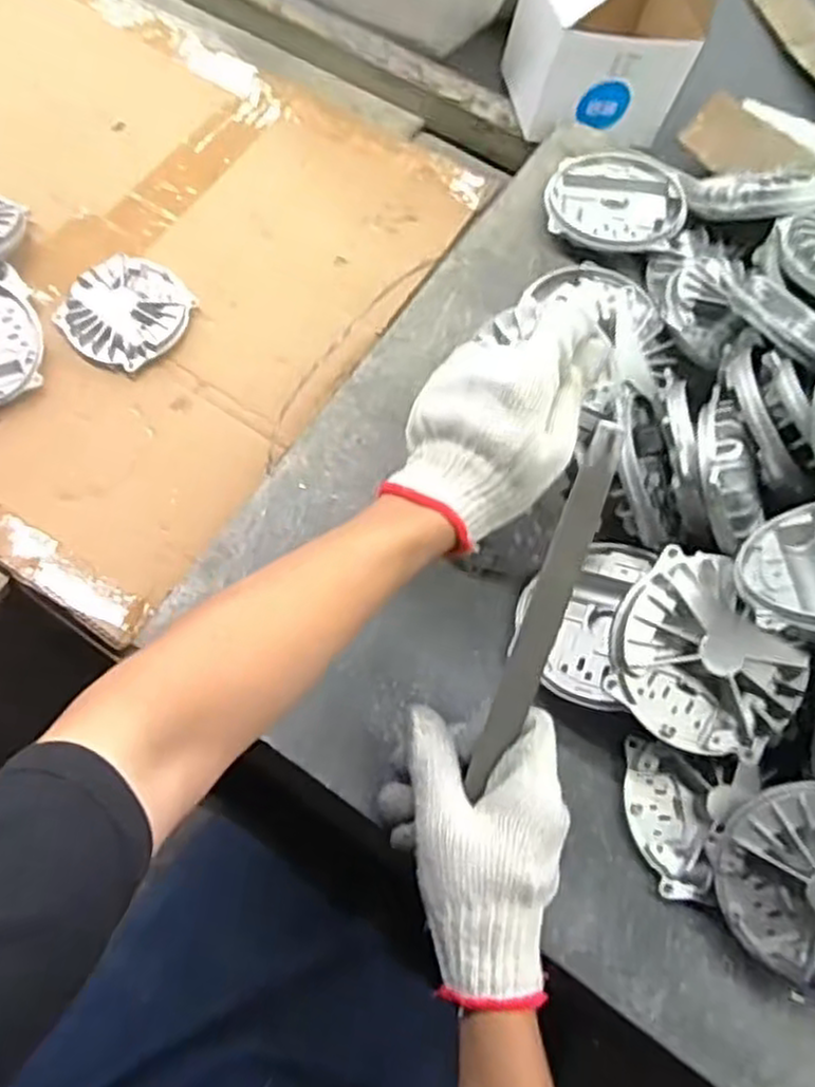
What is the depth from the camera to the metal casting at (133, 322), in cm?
69.1
